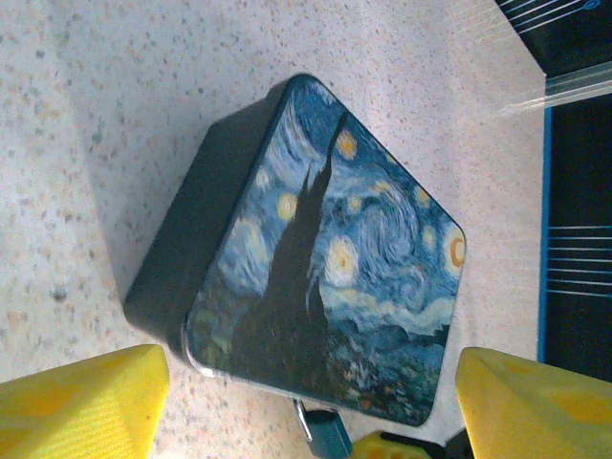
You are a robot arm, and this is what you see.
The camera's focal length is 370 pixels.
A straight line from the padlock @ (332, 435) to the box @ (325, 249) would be 4.4 inches long.
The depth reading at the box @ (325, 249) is 6.5 inches.
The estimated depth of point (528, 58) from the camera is 23.0 inches.
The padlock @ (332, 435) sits 7.9 inches from the camera.
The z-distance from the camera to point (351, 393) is 6.9 inches.
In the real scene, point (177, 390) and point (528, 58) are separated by 26.6 inches, point to point.
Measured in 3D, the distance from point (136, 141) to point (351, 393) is 6.3 inches.
